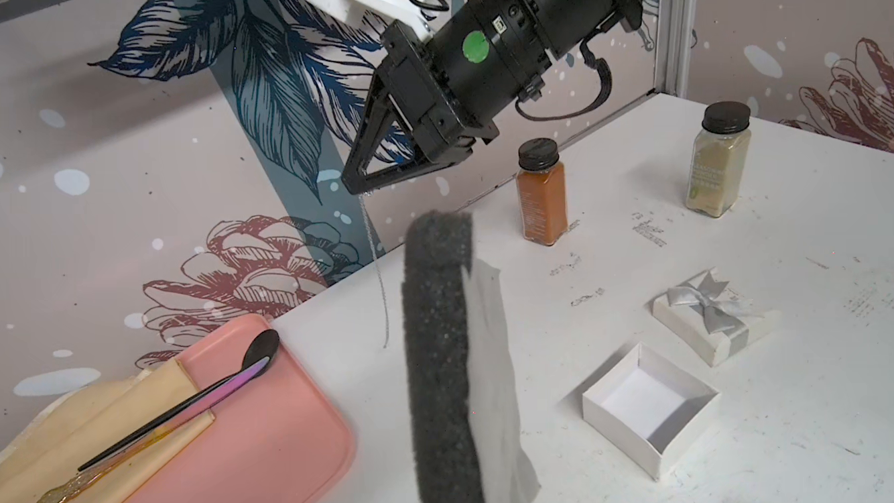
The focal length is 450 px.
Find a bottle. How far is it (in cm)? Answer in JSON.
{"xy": [720, 149], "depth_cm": 46.3}
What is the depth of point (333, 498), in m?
0.367
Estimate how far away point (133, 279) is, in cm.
46.7
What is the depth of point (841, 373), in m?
0.358
